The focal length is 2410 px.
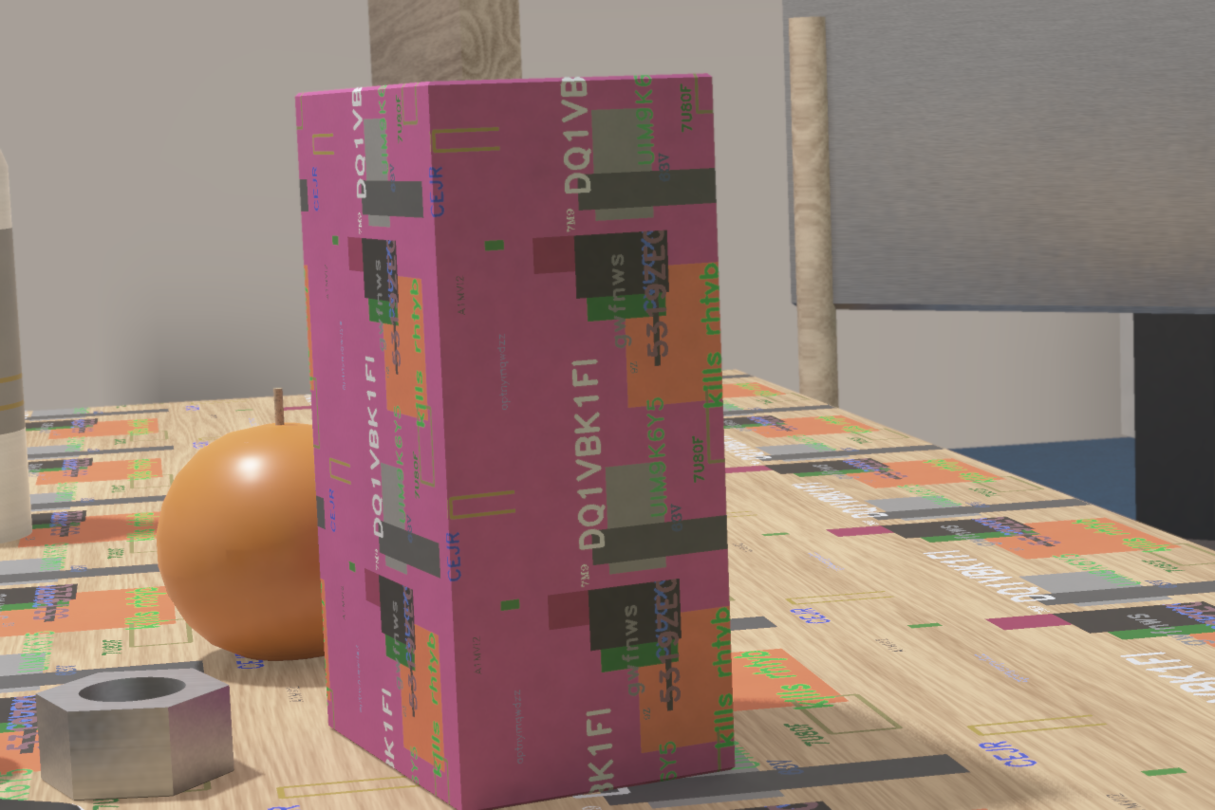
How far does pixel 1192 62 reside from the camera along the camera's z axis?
61.21 inches

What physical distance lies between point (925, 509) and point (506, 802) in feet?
1.291

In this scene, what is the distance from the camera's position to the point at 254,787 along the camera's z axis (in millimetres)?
541

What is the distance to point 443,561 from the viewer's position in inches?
20.06

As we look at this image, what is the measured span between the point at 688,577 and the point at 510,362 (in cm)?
6.5

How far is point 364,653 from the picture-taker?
22.14 inches

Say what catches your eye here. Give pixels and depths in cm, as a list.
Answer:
- nut [135,733]: 53.4 cm

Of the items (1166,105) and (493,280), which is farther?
(1166,105)

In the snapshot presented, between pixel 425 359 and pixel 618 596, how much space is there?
6.7 centimetres

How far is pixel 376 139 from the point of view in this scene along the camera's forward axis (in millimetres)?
525

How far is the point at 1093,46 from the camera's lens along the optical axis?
5.215ft

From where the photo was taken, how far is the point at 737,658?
2.137 feet

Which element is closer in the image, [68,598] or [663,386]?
[663,386]

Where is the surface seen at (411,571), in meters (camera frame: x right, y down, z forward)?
(-0.043, 0.037, 0.528)

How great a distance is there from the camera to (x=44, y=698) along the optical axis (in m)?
0.547

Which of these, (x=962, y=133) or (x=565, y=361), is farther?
(x=962, y=133)

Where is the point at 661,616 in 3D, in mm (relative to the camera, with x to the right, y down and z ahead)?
(12, 47, 528)

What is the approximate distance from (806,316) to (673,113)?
1.204 m
